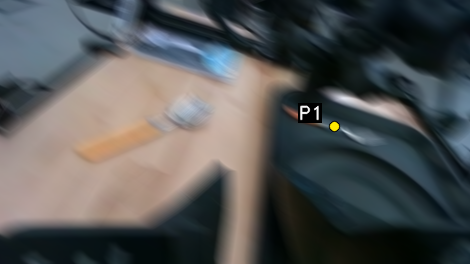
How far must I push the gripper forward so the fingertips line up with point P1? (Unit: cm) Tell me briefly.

It's 35.2 centimetres.

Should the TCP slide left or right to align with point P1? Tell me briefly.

Should be right.

